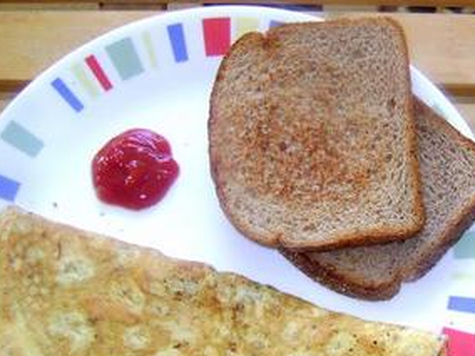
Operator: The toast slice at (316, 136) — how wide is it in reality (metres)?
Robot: ~0.108 m
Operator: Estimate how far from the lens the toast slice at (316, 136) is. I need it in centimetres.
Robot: ~61.7 cm
